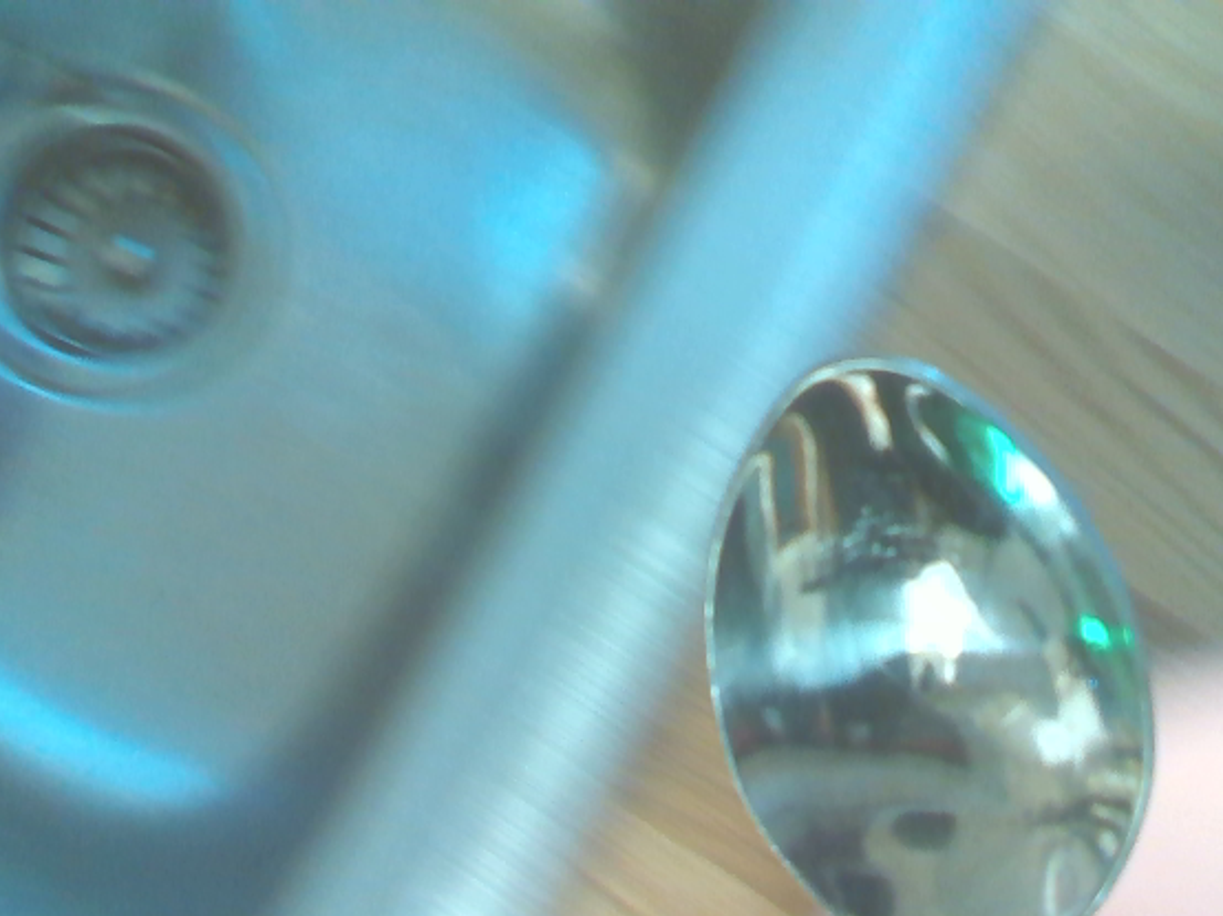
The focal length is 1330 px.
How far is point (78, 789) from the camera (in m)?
0.476
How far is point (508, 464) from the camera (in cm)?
48.7
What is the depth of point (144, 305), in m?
0.484
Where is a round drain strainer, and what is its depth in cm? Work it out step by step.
Position in the image: (115, 232)
Edge pixels: (114, 129), (114, 354)
Span in pixels = 354 - 129 = 225 px
Real span ≈ 8.0 cm
Distance from the camera = focal length × real span / span in pixels = 1330 × 8.0 / 225 = 47.3 cm
